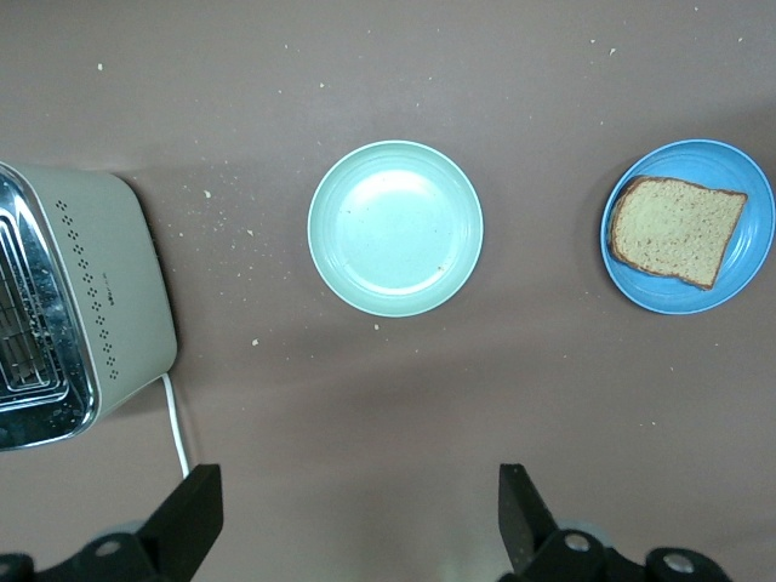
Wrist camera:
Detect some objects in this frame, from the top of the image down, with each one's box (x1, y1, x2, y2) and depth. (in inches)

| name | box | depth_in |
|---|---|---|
| blue plate | [600, 139, 775, 314] | 21.1 |
| blue plate | [308, 141, 483, 316] | 21.5 |
| white toaster | [0, 162, 177, 451] | 15.9 |
| bread slice | [609, 176, 748, 290] | 20.9 |

